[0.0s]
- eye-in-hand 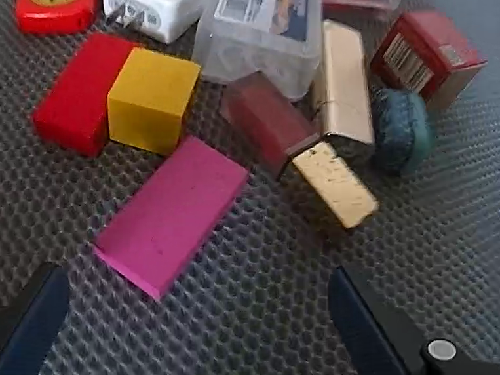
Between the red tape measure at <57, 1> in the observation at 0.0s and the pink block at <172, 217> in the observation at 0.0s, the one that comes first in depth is the pink block.
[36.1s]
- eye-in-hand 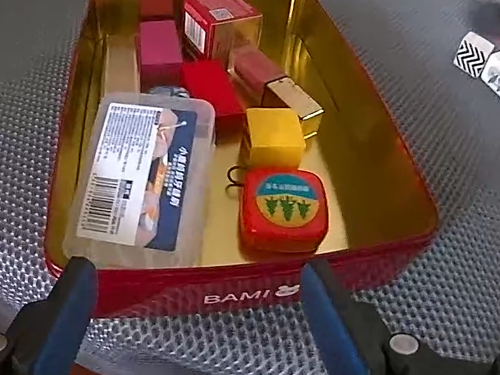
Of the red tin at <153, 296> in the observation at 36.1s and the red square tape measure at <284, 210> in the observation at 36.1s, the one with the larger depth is the red square tape measure.
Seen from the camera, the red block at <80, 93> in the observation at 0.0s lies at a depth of 0.180 m.
